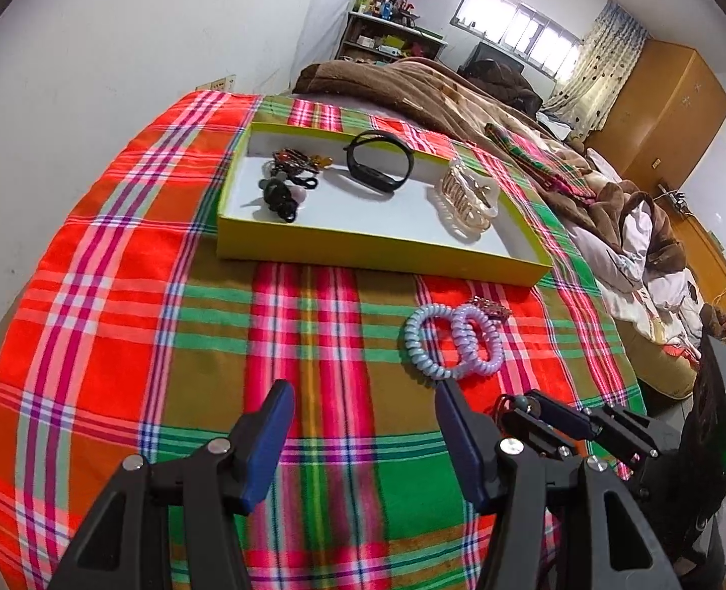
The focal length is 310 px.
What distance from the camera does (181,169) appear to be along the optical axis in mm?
223

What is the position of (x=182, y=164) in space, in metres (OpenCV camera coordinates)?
(-0.162, -0.119, 0.227)

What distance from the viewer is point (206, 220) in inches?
7.79

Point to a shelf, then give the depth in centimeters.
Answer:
(388,40), 176.5 centimeters

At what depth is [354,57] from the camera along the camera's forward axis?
73.43 inches

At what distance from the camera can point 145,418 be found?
0.113m

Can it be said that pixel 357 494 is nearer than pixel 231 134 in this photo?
Yes

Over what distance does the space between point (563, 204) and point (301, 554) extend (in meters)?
0.770

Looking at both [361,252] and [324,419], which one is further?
[361,252]

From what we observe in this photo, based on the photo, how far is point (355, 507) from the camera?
0.121 m

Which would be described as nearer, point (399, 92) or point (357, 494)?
point (357, 494)

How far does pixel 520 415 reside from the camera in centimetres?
16.1

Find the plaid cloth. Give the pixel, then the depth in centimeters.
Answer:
[116, 262], 15.3 centimeters

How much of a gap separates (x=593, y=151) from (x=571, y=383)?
218.2 centimetres

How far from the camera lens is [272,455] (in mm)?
84

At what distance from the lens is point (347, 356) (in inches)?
6.77

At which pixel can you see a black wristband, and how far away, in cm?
[381,161], 30.0 cm

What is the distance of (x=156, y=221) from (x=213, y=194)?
5.2cm

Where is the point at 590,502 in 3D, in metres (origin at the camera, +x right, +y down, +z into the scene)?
(0.057, 0.051, 0.047)

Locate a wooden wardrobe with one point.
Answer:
[670, 111]

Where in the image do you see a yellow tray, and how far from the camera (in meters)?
(368, 254), 0.202 meters

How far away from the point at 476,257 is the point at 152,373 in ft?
0.731
